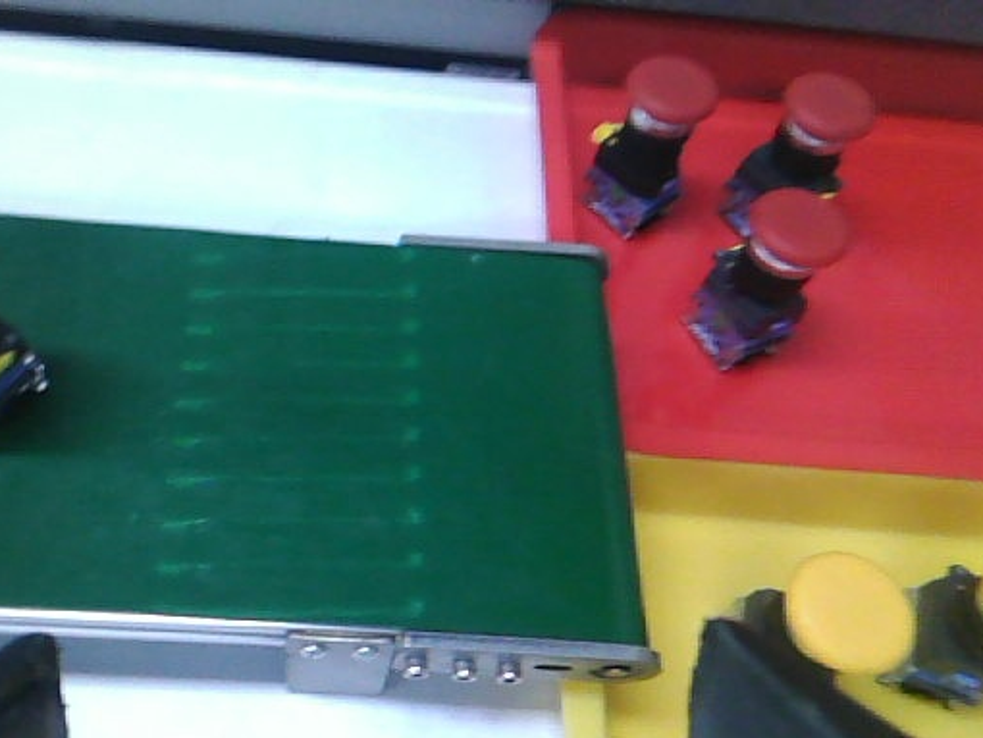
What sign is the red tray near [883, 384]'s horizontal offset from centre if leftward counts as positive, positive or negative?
negative
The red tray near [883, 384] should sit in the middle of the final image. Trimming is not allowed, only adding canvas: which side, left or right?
right
